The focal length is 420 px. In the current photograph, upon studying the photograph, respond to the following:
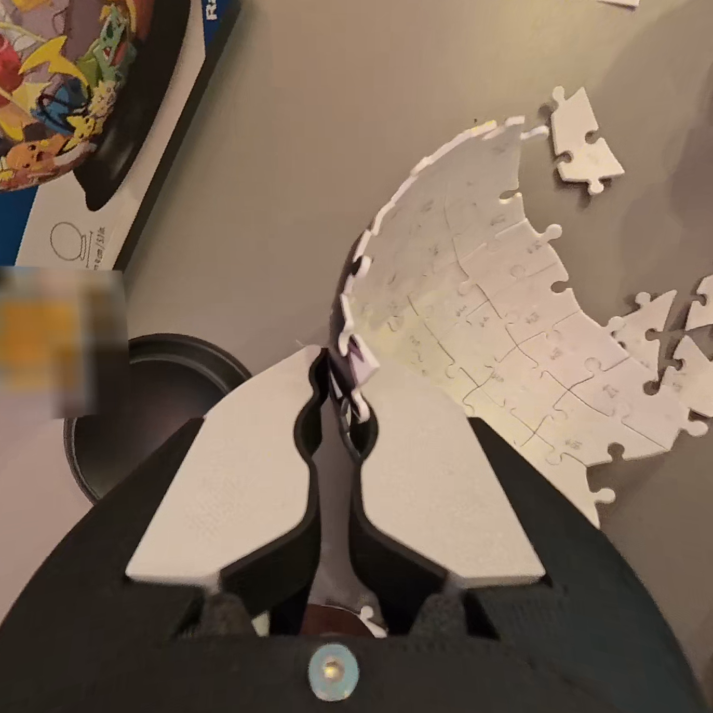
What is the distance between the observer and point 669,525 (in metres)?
0.200

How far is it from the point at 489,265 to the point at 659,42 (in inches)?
5.14

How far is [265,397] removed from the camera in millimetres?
99

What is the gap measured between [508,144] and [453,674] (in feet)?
0.425

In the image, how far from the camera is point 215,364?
0.578ft

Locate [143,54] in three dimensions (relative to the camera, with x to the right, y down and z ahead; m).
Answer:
(-0.072, -0.101, 0.144)

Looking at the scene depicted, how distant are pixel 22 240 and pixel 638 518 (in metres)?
0.273

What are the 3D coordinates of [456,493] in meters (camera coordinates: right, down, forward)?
(0.018, 0.025, 0.076)

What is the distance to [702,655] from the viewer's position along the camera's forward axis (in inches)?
7.97

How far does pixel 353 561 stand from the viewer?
75 millimetres

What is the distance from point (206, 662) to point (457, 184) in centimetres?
12.7

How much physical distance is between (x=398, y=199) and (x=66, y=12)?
0.352 feet

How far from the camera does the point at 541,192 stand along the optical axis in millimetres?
193

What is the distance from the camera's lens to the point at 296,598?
0.593ft

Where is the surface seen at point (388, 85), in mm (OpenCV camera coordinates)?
(13, -115, 187)

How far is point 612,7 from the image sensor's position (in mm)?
194

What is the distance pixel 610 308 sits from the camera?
7.72 inches
